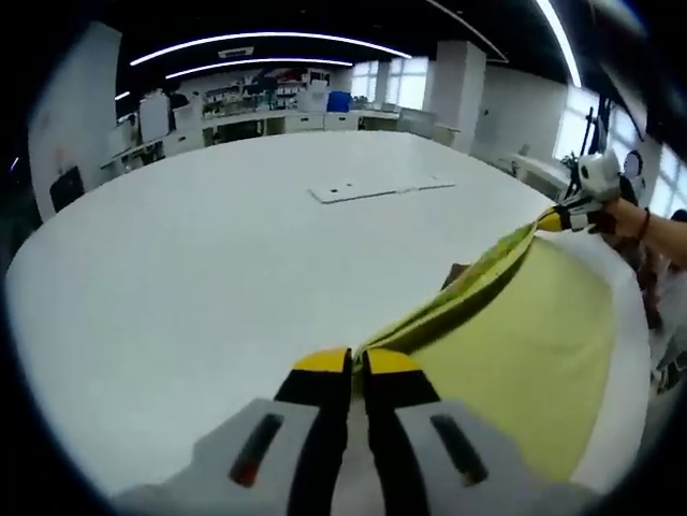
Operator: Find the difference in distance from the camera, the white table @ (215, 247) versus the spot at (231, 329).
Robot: How much farther the white table @ (215, 247) is than the spot at (231, 329) from the camera: 7.0cm.
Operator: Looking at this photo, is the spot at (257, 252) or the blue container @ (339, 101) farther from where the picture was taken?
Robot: When the spot at (257, 252) and the blue container @ (339, 101) are compared by camera distance, the farther is the blue container @ (339, 101).
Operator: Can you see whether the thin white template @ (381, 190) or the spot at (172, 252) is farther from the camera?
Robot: Between the thin white template @ (381, 190) and the spot at (172, 252), the greater distance from the camera belongs to the thin white template @ (381, 190).
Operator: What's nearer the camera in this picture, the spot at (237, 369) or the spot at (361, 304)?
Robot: Of the spot at (237, 369) and the spot at (361, 304), the lower depth value goes to the spot at (237, 369).
